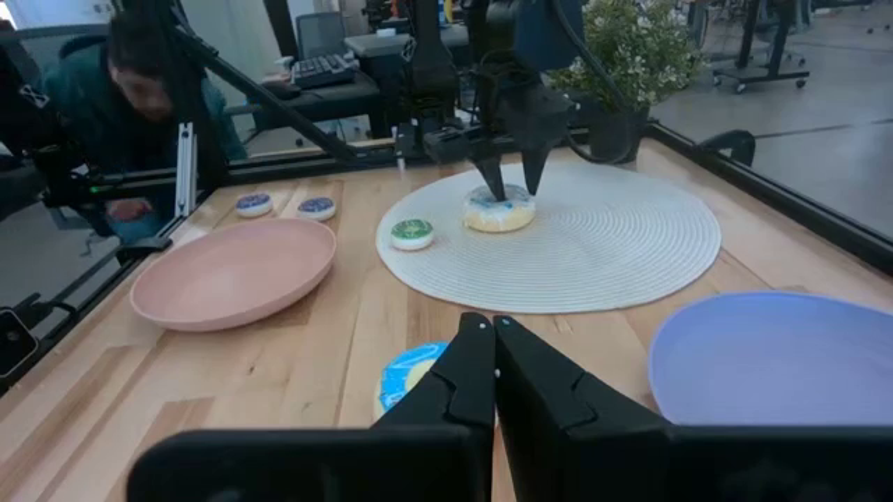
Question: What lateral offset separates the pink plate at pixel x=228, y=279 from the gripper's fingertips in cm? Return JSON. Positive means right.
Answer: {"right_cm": -23.6}

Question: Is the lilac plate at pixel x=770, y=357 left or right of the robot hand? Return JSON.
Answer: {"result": "right"}

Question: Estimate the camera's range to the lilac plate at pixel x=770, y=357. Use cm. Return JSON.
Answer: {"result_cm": 29.9}

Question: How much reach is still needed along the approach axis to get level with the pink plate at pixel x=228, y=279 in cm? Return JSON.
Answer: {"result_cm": 33.2}

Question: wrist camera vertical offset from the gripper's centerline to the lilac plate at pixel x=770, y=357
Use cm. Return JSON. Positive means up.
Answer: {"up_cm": -11.4}

